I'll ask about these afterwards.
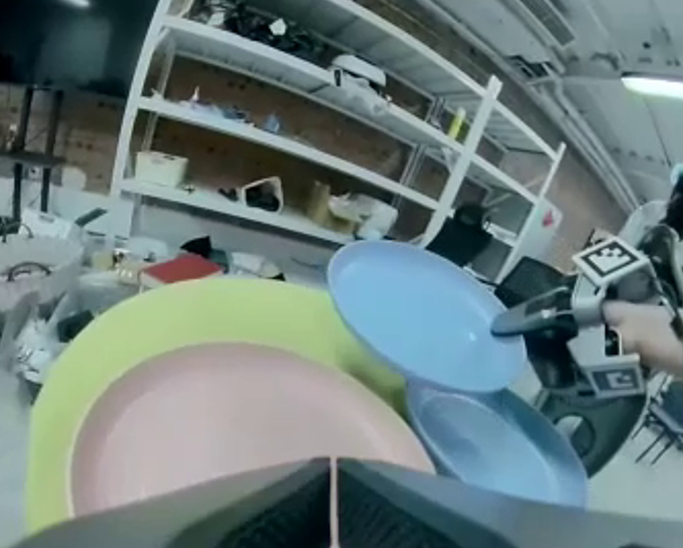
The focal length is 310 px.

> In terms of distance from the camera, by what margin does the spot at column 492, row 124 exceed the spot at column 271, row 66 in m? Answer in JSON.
{"answer_m": 0.75}
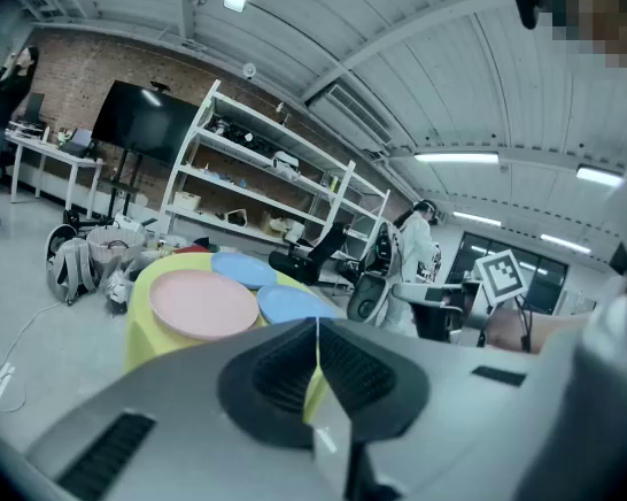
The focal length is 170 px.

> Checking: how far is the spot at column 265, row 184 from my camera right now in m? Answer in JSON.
{"answer_m": 2.41}
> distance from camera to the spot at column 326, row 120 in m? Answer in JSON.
{"answer_m": 2.24}
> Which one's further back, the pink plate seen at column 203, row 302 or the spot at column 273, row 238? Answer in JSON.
{"answer": "spot at column 273, row 238"}
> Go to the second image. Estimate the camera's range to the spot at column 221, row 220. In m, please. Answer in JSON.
{"answer_m": 1.81}
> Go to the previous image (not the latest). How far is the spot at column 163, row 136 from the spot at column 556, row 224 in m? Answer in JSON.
{"answer_m": 3.39}
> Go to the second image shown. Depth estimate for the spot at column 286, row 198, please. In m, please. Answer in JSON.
{"answer_m": 2.64}
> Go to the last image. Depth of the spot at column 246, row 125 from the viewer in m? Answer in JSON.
{"answer_m": 1.86}
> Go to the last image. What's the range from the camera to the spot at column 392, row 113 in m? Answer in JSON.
{"answer_m": 1.94}
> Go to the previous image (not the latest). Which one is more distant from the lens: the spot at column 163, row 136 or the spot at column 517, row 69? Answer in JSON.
{"answer": "spot at column 517, row 69"}
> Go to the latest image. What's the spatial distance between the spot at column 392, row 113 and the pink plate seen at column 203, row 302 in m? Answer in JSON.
{"answer_m": 2.98}
